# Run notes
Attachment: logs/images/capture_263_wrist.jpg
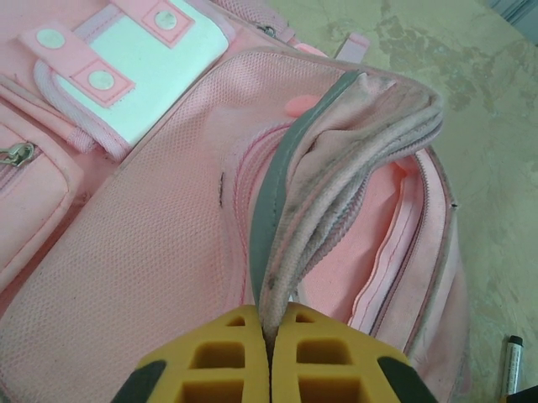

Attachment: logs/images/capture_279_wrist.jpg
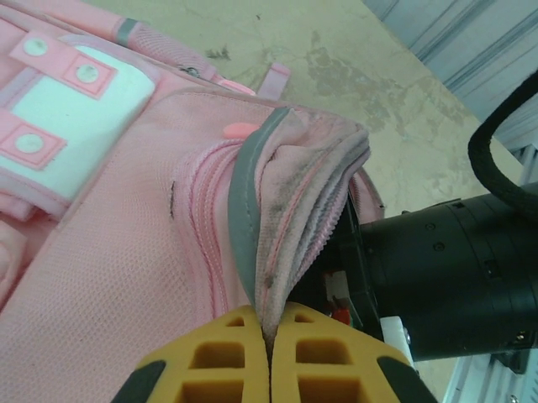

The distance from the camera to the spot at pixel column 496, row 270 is one hundred five millimetres.
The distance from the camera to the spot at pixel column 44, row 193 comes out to one hundred ninety-one millimetres.
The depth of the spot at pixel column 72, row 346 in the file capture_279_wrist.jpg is one hundred fifty millimetres.
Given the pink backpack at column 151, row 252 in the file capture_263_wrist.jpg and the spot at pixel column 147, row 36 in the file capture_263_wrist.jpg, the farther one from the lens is the spot at pixel column 147, row 36 in the file capture_263_wrist.jpg.
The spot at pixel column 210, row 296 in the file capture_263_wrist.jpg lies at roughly one hundred fifty-eight millimetres from the camera.
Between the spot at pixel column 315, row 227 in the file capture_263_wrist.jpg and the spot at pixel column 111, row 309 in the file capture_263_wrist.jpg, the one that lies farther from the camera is the spot at pixel column 111, row 309 in the file capture_263_wrist.jpg.
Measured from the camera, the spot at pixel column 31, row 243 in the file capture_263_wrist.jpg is one hundred fifty-one millimetres away.
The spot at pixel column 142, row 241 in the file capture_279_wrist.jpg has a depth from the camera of one hundred sixty-five millimetres.
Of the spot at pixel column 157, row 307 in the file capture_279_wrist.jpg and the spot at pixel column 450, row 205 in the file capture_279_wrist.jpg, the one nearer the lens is the spot at pixel column 450, row 205 in the file capture_279_wrist.jpg.
